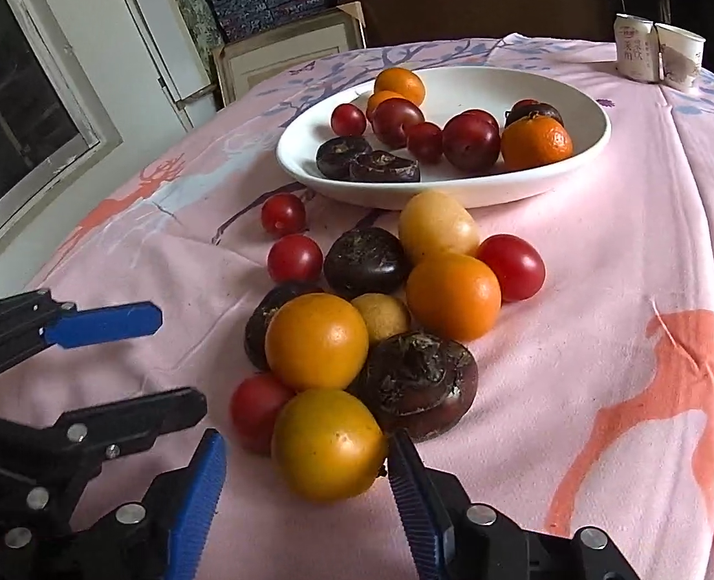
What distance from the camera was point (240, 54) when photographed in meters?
1.35

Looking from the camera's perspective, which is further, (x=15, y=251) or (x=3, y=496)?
(x=15, y=251)

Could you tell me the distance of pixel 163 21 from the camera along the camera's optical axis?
3.927 feet

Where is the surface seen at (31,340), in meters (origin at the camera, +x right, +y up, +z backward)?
(-0.151, -0.019, -0.140)

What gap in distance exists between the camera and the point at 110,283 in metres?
0.28

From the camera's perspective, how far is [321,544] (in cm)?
10.7

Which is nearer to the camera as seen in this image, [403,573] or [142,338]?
[403,573]

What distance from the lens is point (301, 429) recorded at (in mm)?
112

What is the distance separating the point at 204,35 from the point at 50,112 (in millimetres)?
734

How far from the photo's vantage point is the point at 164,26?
120.9 cm

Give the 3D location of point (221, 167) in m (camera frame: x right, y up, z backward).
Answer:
(-0.142, 0.136, -0.400)

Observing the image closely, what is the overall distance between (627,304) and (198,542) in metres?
0.19

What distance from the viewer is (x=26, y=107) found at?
918 mm

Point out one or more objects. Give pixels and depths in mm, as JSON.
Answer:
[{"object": "white plate", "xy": [583, 118], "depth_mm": 254}, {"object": "yellow-orange fruit", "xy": [328, 443], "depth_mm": 107}]

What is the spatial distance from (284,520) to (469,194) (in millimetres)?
170

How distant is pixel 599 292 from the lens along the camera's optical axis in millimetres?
164

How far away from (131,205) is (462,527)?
0.46m
